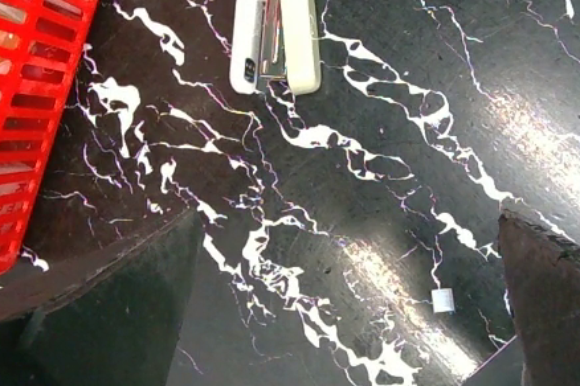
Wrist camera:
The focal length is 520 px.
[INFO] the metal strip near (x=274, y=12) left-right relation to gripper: left
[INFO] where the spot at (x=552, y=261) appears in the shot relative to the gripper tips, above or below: below
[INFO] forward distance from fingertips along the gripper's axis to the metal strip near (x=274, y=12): 18.8 centimeters
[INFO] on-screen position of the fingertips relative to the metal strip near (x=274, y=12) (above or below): below
